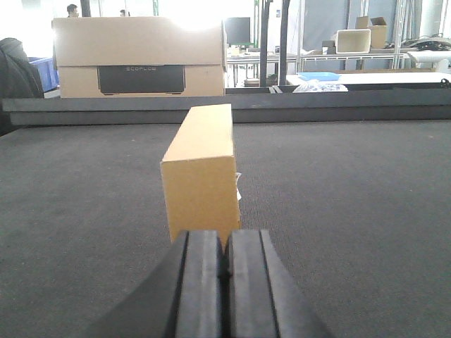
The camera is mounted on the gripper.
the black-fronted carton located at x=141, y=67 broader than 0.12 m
Yes.
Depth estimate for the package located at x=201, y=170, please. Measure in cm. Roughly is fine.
25 cm.
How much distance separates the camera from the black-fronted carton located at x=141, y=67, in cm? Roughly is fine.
100 cm.
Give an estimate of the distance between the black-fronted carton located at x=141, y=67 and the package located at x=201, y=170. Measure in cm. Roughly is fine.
82 cm.
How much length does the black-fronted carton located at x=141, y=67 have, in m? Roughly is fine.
0.48 m.
